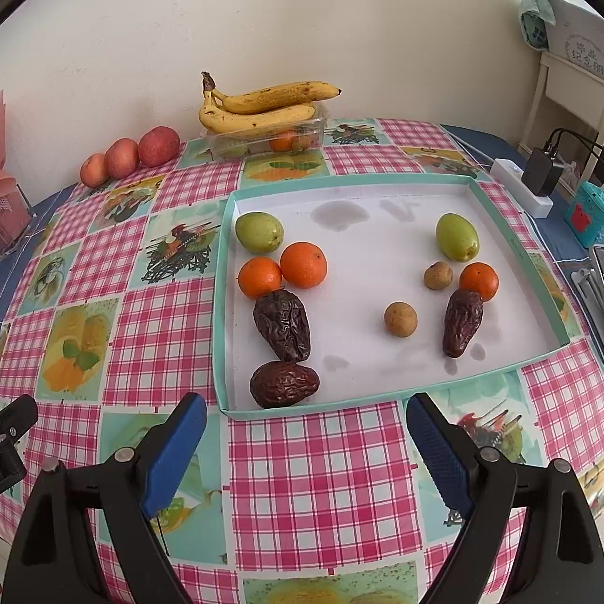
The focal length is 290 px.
If x runs from the photo's left edge rightward, is the dark date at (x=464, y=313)'s x minus the orange at (x=301, y=260)'s x negative? -> no
Which side edge of the image does the orange at (x=301, y=260) manage to be nearer to than the green fruit at (x=456, y=235), left or right? -> left
